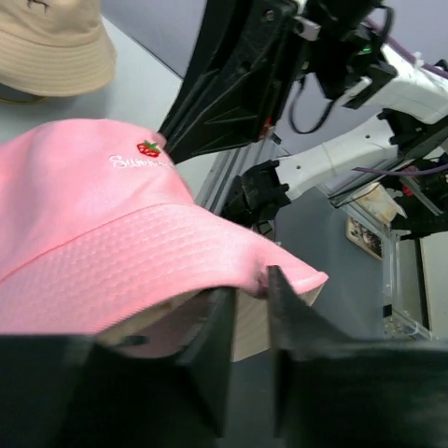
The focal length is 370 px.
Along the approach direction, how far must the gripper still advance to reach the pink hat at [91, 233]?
1.0 centimetres
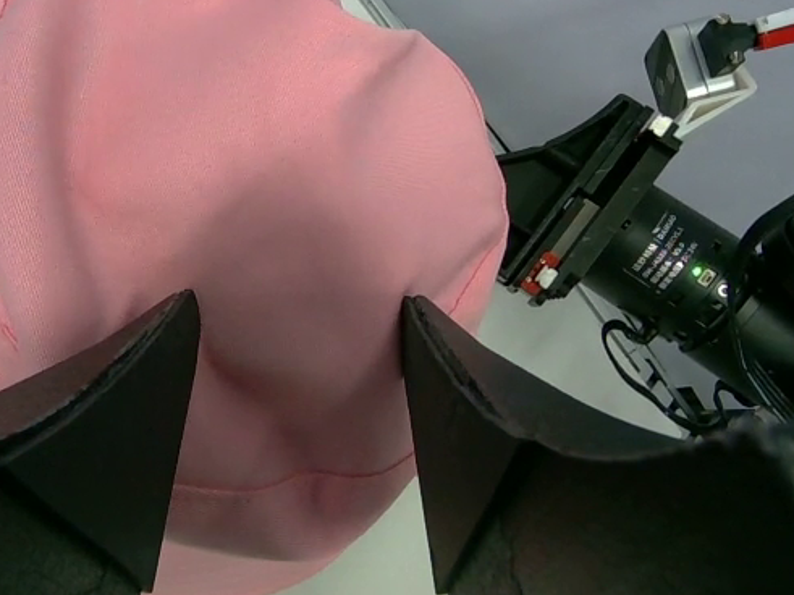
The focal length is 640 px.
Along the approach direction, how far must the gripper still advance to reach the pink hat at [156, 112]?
3.0 centimetres
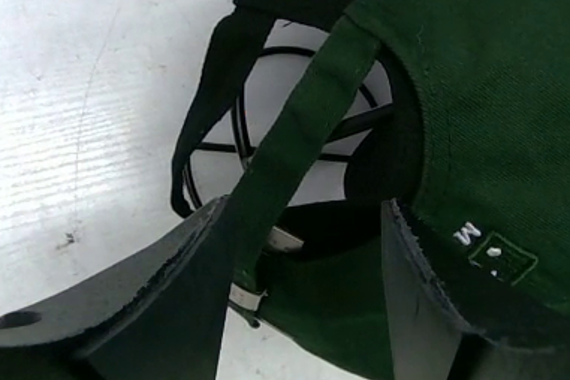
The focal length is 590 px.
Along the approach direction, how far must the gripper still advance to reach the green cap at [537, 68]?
3.4 centimetres
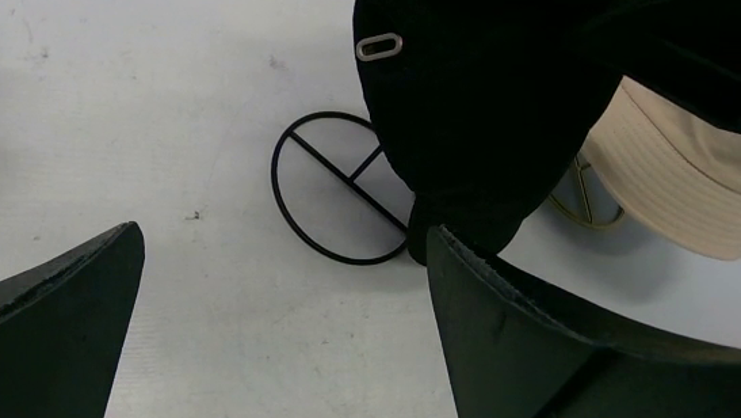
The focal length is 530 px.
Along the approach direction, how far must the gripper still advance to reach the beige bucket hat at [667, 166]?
19.9 centimetres
